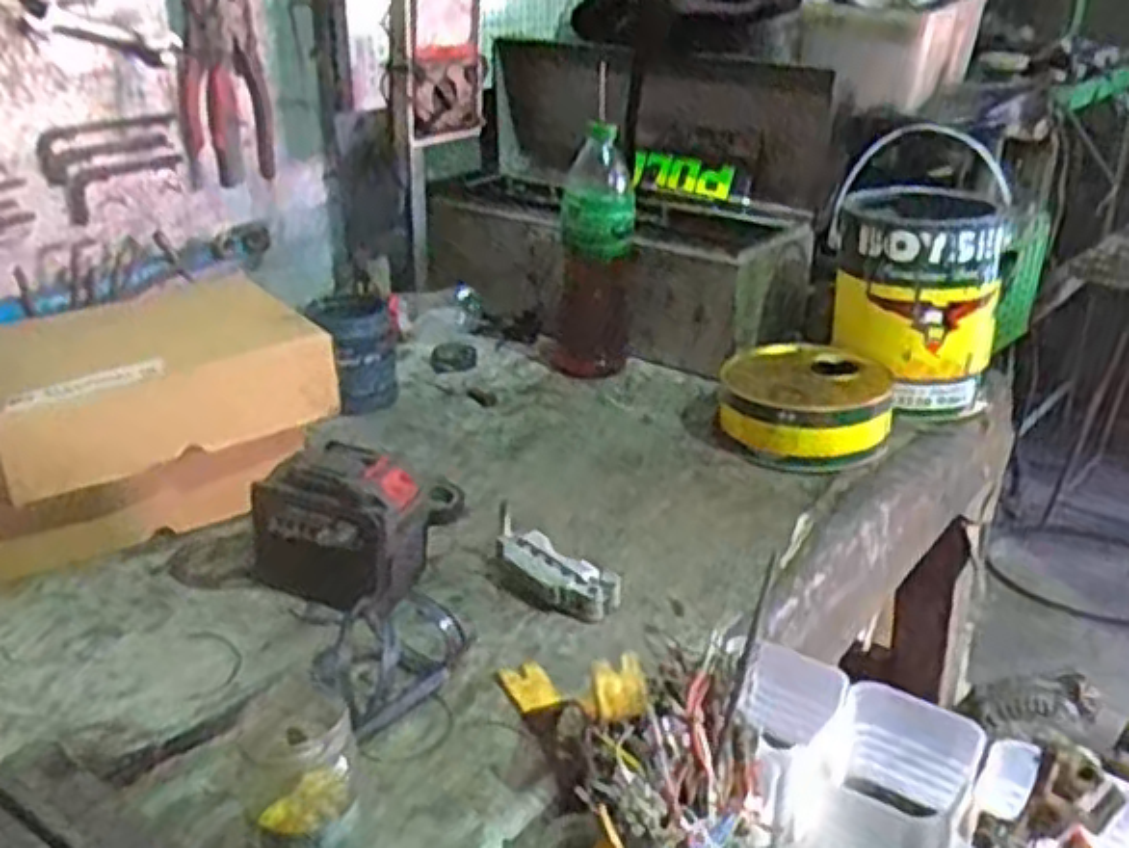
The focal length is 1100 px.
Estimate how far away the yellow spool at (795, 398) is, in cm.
107.0
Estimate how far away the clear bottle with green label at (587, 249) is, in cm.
120.4
